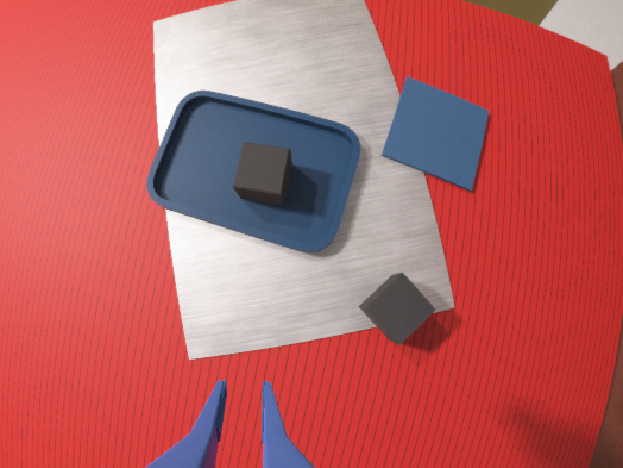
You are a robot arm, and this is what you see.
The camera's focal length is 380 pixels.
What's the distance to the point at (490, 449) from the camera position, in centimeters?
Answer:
about 33.7 centimeters
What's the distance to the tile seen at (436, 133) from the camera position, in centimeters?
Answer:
about 38.2 centimeters
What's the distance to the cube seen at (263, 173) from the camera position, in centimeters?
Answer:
about 33.0 centimeters
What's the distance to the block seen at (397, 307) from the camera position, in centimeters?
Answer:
about 31.5 centimeters
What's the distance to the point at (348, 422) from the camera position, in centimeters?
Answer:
about 34.3 centimeters
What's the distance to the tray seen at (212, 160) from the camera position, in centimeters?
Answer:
about 37.7 centimeters
